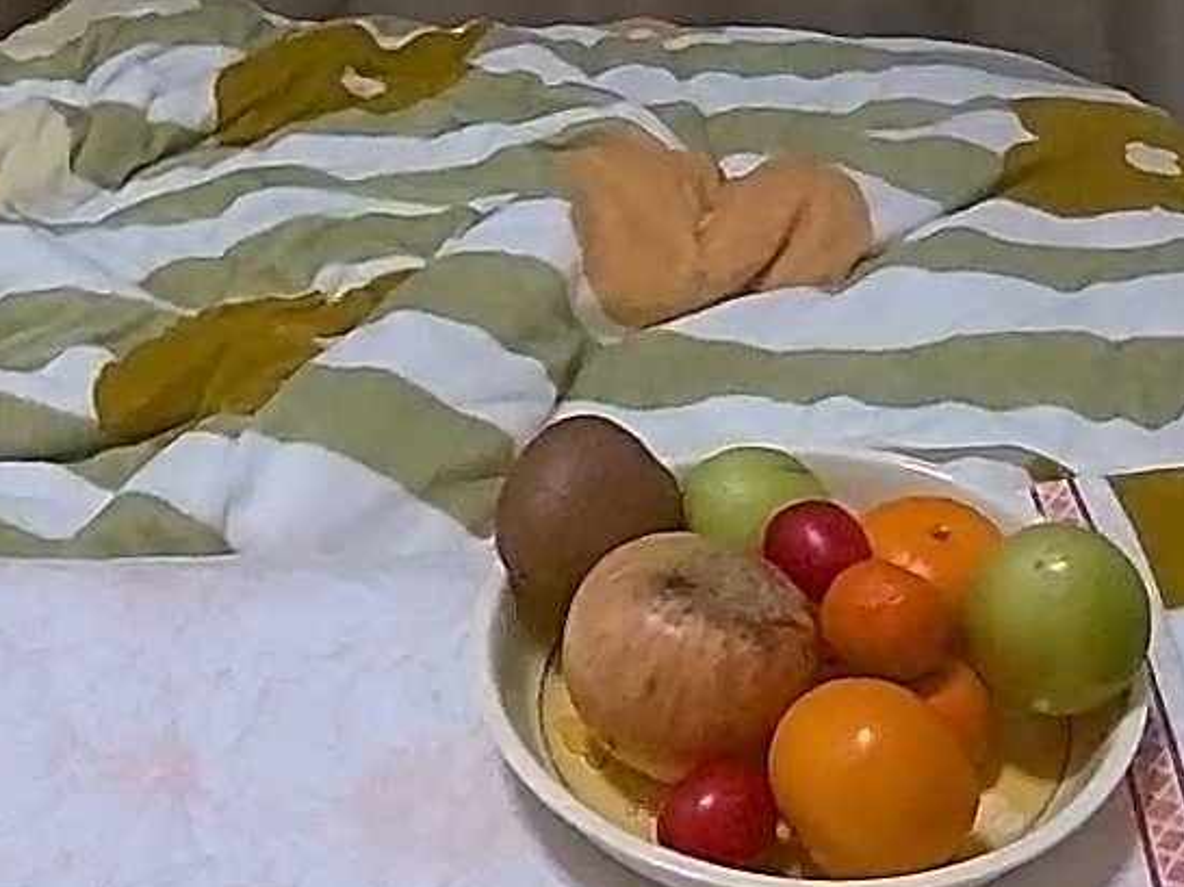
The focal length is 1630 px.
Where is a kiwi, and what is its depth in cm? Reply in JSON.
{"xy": [575, 489], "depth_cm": 48.4}
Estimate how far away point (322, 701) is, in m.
0.509
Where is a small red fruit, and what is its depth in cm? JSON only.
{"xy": [721, 810], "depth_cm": 42.6}
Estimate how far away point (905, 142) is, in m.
1.177
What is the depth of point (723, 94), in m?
1.324
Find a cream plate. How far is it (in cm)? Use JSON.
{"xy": [1033, 820], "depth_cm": 45.0}
